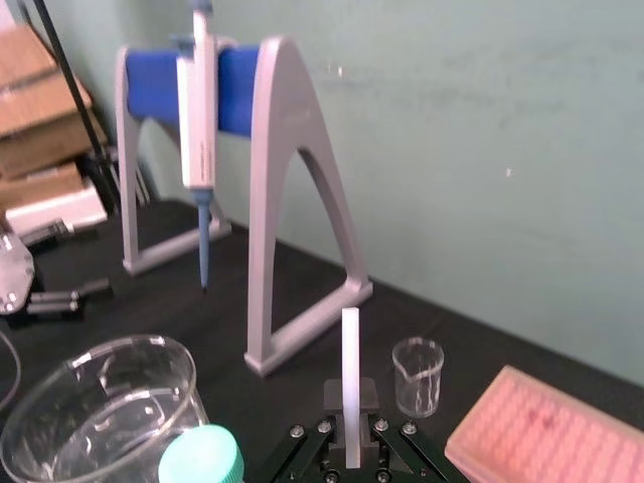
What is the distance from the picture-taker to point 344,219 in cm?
39.6

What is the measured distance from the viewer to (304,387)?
354 mm

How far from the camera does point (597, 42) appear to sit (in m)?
0.45

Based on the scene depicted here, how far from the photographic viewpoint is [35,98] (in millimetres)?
1401

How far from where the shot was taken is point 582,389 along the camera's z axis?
323 millimetres

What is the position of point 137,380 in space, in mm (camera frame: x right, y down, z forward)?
(-124, 87, 258)

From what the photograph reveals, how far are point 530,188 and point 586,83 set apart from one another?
151 mm

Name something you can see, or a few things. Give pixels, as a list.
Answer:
- stirring rod (349, 371)

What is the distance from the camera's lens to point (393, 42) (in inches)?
24.27

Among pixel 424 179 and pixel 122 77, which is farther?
pixel 424 179

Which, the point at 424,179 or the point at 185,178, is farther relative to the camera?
the point at 424,179

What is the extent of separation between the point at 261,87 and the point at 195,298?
0.29 metres

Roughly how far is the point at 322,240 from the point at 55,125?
1.22m

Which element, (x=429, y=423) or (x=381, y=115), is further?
(x=381, y=115)

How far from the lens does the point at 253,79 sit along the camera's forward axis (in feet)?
1.01

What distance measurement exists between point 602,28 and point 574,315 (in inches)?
15.61

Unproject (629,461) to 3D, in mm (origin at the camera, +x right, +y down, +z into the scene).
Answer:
(172, 121, 224)

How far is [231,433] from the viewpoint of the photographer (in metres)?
0.32
